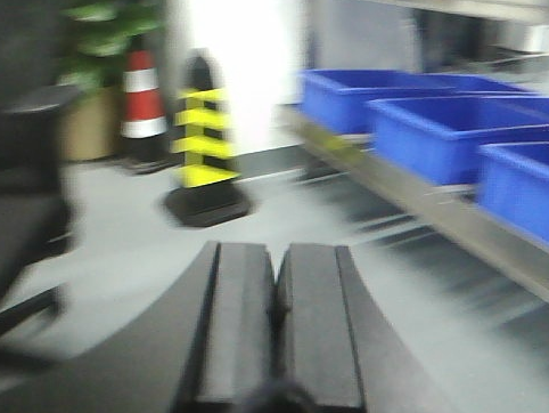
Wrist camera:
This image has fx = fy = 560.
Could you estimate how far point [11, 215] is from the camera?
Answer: Looking through the camera, point [11, 215] is about 1.135 metres away.
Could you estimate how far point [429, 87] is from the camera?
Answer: Looking through the camera, point [429, 87] is about 2.057 metres away.
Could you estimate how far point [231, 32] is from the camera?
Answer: Looking through the camera, point [231, 32] is about 2.069 metres away.
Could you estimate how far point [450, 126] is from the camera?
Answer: Looking through the camera, point [450, 126] is about 1.851 metres away.
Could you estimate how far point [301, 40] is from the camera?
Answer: Looking through the camera, point [301, 40] is about 2.075 metres away.
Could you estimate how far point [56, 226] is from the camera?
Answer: Looking through the camera, point [56, 226] is about 1.138 metres away.
